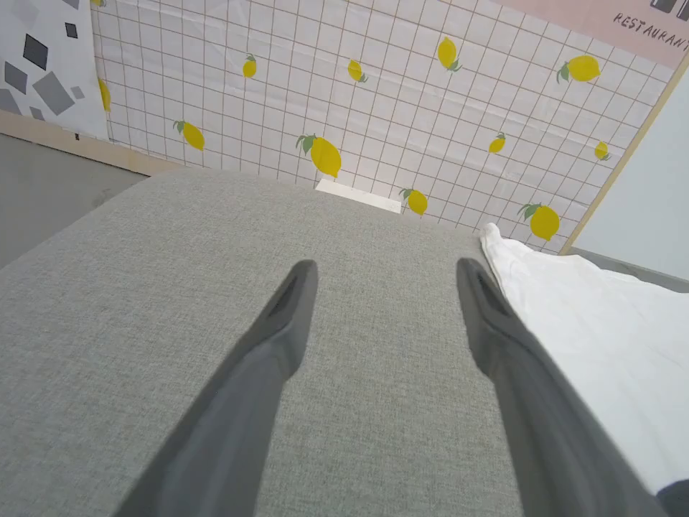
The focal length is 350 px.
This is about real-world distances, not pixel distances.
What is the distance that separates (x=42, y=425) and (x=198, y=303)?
0.098m

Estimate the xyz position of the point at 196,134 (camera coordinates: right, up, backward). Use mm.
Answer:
(-381, 321, -929)

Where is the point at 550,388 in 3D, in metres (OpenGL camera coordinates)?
(0.047, -0.030, -0.077)

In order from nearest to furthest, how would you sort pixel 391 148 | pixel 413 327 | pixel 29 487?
pixel 29 487 → pixel 413 327 → pixel 391 148

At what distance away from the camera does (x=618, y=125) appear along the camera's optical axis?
2.377 ft

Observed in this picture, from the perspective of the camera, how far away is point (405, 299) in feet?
0.932

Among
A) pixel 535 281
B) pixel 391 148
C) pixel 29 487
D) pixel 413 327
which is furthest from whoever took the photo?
pixel 391 148

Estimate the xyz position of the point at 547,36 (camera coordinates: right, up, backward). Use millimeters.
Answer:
(413, 452, -663)

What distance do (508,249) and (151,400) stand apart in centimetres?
35.2

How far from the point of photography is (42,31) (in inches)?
33.01

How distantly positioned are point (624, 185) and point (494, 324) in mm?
1179

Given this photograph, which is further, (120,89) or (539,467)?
(120,89)

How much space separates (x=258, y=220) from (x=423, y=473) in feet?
0.822

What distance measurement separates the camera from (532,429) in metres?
0.073

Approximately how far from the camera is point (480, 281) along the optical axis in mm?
112

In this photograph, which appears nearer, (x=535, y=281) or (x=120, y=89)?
(x=535, y=281)

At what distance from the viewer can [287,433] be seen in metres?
0.184

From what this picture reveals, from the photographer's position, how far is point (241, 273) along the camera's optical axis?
0.277 metres

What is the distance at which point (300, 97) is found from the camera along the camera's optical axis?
823 millimetres

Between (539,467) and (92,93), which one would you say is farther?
(92,93)

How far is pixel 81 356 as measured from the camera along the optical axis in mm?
200

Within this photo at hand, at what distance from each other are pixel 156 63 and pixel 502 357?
3.323 feet

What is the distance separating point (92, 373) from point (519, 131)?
86.5cm
